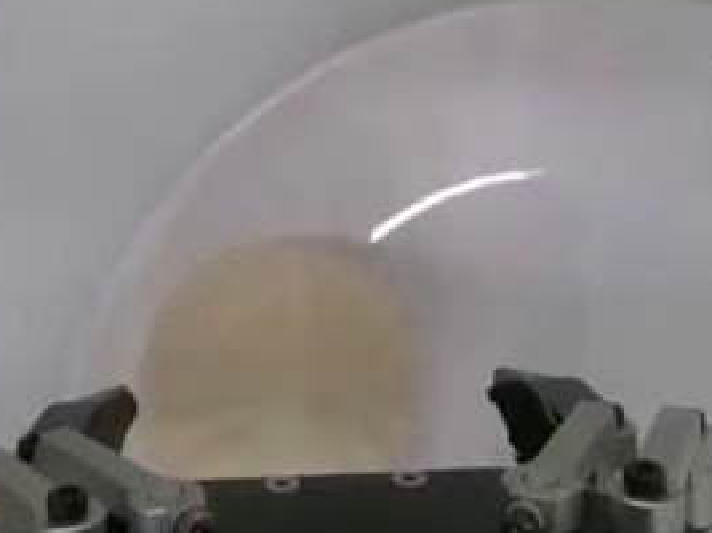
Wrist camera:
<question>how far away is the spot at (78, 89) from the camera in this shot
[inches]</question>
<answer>~10.7 in</answer>
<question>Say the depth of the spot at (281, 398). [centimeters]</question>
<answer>~24.5 cm</answer>
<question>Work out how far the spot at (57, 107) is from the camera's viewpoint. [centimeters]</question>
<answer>~27.2 cm</answer>
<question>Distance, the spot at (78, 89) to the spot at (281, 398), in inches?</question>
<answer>~4.7 in</answer>
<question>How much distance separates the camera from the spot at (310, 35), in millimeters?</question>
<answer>~278 mm</answer>
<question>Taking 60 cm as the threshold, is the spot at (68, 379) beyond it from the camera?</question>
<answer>No</answer>
